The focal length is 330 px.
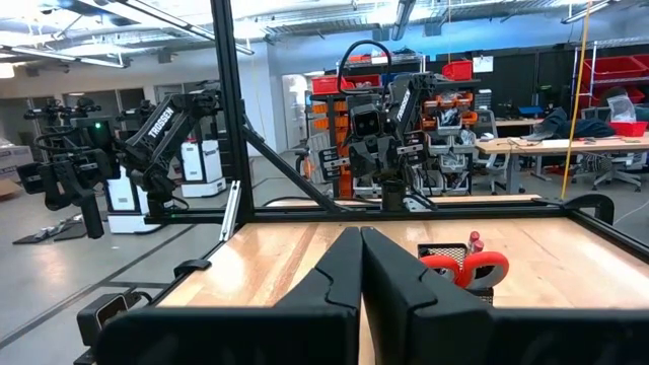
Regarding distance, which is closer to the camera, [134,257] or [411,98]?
[411,98]

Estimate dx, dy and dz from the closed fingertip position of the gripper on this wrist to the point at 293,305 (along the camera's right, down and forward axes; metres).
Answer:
(-0.016, 0.002, -0.053)

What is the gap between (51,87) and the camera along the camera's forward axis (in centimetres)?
472.9

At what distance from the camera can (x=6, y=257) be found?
9.503ft

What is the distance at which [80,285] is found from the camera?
7.516 ft

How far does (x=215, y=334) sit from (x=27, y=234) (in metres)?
4.516

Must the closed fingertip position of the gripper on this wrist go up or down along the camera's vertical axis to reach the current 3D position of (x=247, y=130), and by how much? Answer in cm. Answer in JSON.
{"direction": "up", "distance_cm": 14.1}

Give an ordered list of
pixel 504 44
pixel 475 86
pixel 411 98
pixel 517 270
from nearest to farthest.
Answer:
1. pixel 517 270
2. pixel 411 98
3. pixel 475 86
4. pixel 504 44

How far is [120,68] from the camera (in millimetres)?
4790

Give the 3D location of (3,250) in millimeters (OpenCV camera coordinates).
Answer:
(-3022, 632, 3034)

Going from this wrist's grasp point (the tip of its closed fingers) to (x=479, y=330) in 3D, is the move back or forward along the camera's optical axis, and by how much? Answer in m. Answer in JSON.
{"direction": "back", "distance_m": 0.073}

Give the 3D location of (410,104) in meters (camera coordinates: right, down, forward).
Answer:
(0.194, -0.182, 0.757)

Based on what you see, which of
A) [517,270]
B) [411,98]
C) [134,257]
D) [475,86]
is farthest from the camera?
[134,257]

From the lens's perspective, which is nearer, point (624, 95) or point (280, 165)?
point (280, 165)

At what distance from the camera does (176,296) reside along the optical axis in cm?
49.8

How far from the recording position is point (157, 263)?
2.586 m

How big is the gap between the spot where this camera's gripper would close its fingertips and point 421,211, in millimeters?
669

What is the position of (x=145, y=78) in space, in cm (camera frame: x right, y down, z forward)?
(-269.1, -156.0, 482.7)

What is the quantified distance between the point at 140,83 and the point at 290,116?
89.51 inches

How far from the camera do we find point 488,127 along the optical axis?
10.250 ft

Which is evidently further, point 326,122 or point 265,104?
point 265,104

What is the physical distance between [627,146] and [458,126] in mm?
1001

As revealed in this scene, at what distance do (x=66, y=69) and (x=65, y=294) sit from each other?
4.050 metres

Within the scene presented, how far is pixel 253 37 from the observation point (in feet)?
15.798

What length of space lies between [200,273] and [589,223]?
74.2 centimetres

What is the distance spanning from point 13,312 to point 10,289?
0.449 meters

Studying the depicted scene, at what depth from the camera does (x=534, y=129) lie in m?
2.470
